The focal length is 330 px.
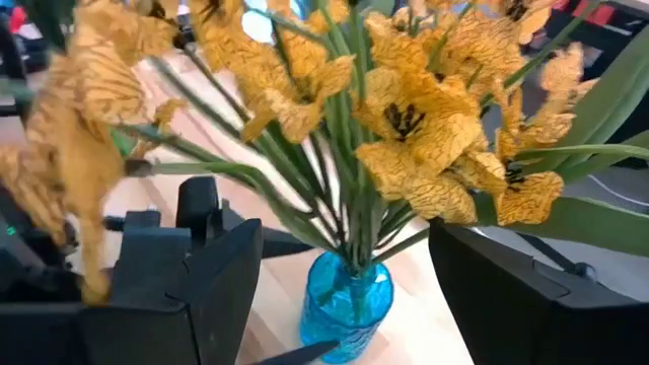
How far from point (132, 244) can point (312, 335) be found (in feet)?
0.501

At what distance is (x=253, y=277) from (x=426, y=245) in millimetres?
309

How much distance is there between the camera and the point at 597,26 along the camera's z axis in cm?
187.9

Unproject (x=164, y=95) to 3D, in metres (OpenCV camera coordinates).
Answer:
(-0.242, -0.130, 0.503)

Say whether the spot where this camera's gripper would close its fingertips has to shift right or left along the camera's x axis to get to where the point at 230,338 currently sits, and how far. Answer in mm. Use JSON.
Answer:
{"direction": "left", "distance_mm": 33}

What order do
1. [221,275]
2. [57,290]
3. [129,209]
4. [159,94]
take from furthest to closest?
[159,94]
[129,209]
[57,290]
[221,275]

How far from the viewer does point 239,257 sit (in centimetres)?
8.2

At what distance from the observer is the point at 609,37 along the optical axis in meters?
1.797

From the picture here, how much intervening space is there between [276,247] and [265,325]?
0.085 metres

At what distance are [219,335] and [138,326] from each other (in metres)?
0.030

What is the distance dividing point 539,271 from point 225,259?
69 mm

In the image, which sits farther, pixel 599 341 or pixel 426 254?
pixel 426 254

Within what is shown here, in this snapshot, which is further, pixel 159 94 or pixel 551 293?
pixel 159 94

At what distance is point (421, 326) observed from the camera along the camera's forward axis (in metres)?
0.300

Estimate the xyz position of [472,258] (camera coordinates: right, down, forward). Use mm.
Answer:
(37, 19, 82)

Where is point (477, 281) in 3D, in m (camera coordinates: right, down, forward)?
(0.038, 0.025, 0.080)

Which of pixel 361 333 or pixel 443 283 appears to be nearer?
pixel 443 283

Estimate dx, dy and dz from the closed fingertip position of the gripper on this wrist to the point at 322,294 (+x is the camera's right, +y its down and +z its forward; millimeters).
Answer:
(-10, 58, 112)

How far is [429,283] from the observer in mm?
333

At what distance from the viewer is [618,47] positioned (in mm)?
1741

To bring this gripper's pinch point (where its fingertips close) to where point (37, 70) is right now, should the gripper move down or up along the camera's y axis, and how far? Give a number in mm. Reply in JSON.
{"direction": "up", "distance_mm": 189}

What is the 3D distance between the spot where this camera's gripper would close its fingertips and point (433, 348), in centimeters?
23.7

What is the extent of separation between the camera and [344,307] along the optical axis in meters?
0.217

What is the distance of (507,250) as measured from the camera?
80mm

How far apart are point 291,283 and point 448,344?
0.152 meters

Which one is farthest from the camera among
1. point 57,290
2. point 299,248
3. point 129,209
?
point 129,209

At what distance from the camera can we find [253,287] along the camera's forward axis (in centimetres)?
9.4
